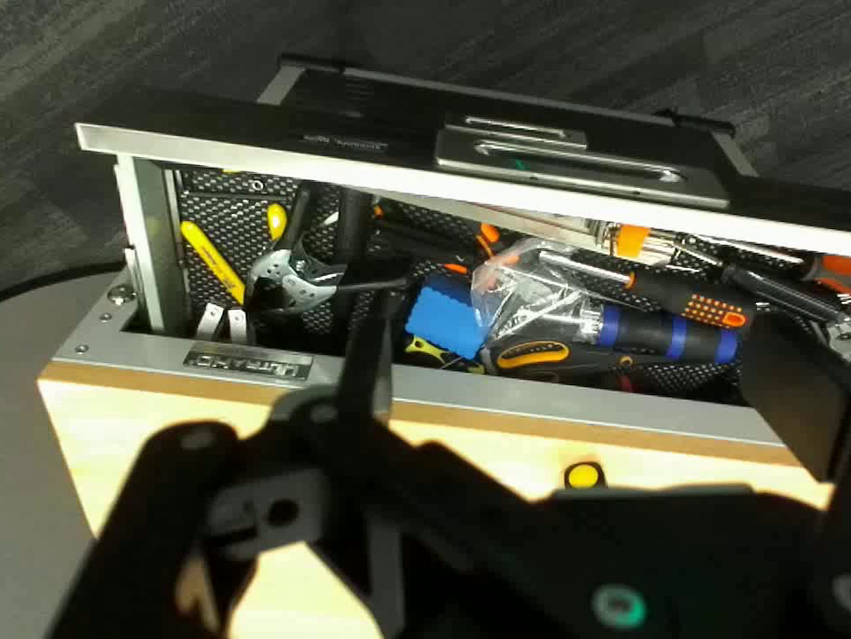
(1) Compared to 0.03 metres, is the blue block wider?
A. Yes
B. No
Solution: A.
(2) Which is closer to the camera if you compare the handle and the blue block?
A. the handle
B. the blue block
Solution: A.
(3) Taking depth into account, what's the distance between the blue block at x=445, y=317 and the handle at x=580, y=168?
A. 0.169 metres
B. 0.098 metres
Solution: A.
